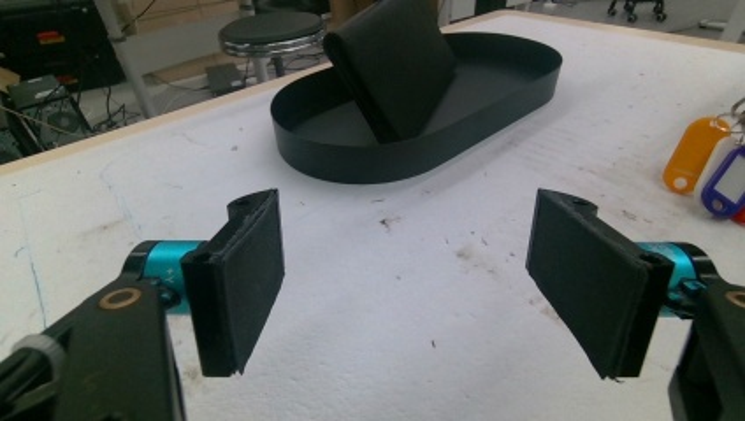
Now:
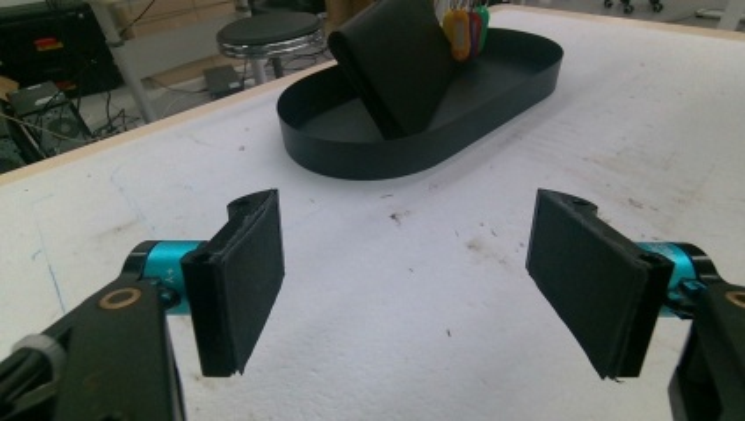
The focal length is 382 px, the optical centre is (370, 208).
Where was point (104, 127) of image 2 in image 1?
[104, 122]
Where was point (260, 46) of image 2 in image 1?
[262, 45]
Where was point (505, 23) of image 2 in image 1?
[505, 29]
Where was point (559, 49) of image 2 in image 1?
[559, 57]
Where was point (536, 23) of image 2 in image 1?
[537, 30]
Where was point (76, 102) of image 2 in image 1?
[76, 96]
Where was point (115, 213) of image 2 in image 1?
[102, 210]
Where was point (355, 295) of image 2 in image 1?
[341, 302]
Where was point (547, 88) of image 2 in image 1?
[545, 95]
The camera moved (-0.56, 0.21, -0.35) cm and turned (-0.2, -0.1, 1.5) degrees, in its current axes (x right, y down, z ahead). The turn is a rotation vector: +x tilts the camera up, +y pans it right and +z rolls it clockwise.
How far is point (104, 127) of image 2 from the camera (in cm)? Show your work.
In image 1: (104, 122)
Lens distortion: small
Corrected for the turn = (104, 122) rotated by (0.2, 0.1, -1.5) degrees = (103, 128)
Parallax in x = 103 − 104 = -1 px, too small to triangulate
Depth by eye ≈ 170.2 cm
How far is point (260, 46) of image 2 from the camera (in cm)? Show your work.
In image 1: (262, 45)
Lens distortion: small
Corrected for the turn = (262, 45) rotated by (0.2, 0.1, -1.5) degrees = (258, 46)
Parallax in x = 258 − 260 = -2 px, too small to triangulate
Depth by eye ≈ 101.1 cm
